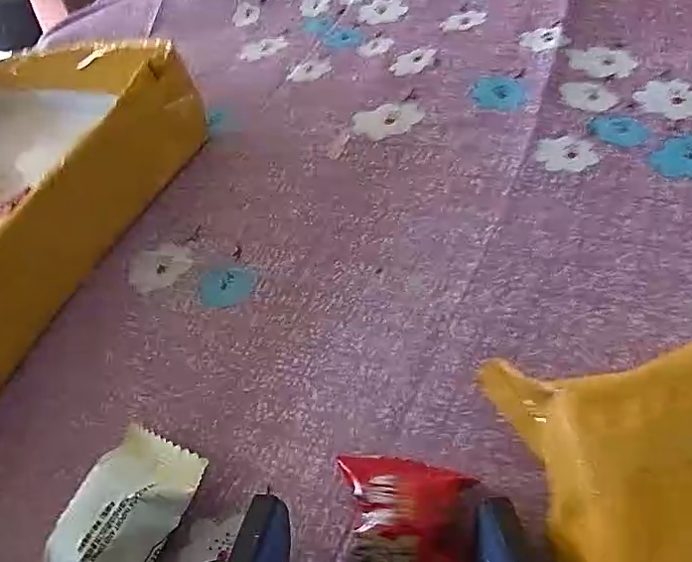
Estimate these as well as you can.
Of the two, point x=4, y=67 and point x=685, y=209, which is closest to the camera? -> point x=685, y=209
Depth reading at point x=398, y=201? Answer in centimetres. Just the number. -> 19.5
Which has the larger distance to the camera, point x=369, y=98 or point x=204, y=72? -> point x=204, y=72
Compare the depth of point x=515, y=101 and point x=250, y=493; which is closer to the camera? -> point x=250, y=493
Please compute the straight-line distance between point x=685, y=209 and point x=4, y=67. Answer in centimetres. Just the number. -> 37.7
